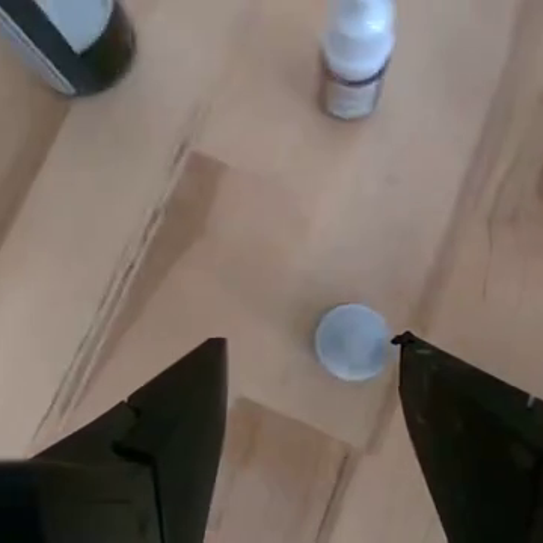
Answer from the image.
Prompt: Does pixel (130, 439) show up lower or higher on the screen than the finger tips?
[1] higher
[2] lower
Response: [2] lower

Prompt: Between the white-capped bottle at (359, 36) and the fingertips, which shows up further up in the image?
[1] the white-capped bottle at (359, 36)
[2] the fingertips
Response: [1] the white-capped bottle at (359, 36)

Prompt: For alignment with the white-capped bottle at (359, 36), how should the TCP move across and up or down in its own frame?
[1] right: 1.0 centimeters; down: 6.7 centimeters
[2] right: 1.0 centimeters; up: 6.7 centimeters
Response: [2] right: 1.0 centimeters; up: 6.7 centimeters

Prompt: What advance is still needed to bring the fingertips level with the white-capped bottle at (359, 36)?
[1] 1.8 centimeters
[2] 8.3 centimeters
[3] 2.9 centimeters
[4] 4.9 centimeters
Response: [3] 2.9 centimeters

